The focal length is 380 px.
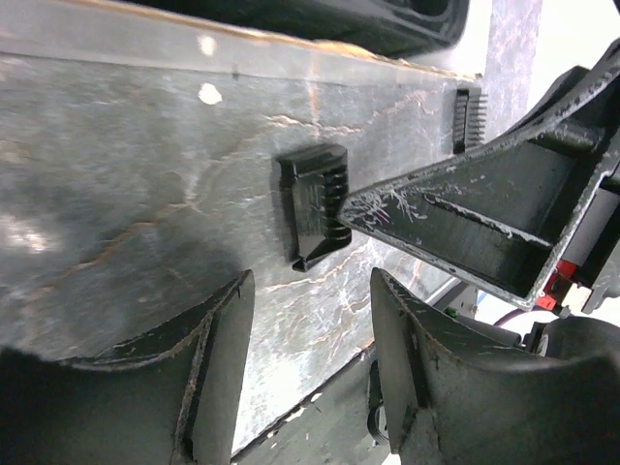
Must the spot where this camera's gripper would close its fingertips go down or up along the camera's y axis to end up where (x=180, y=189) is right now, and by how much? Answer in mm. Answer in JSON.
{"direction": "up", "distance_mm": 33}

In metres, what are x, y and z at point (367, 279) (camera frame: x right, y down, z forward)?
(0.032, 0.027, 0.230)

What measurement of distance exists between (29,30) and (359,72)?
13.9 cm

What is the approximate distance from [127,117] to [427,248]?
0.380ft

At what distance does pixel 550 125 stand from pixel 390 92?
101mm

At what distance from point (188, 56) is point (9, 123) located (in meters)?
0.050

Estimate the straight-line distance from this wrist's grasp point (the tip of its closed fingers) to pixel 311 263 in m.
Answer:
0.027

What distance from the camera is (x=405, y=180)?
0.498 ft

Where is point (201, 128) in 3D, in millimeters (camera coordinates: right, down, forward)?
(-37, -35, 125)

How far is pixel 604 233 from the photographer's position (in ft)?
0.442

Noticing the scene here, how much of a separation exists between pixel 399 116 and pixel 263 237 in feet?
0.400

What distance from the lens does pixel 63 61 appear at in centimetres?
9.1

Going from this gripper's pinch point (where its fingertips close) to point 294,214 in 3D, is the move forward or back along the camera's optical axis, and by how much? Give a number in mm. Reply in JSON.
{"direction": "forward", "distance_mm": 19}

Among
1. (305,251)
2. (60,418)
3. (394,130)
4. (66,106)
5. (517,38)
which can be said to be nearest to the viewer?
(60,418)

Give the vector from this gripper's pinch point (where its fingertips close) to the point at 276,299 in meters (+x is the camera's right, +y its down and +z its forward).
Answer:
(-0.016, 0.011, 0.020)

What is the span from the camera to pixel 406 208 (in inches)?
6.05

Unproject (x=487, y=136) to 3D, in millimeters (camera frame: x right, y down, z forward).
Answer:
(165, -94, 362)

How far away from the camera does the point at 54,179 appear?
0.312 ft

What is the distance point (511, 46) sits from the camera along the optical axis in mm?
369

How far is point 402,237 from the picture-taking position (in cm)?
15.6

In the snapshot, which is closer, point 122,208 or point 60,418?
point 60,418

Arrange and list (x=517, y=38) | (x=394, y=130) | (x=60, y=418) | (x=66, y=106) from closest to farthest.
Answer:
(x=60, y=418) < (x=66, y=106) < (x=394, y=130) < (x=517, y=38)

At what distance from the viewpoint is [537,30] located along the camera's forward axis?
1.419ft

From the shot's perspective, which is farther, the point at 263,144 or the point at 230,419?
the point at 263,144

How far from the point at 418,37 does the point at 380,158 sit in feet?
0.335

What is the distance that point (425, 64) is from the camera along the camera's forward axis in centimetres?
12.5

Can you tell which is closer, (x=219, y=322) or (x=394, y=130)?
(x=219, y=322)
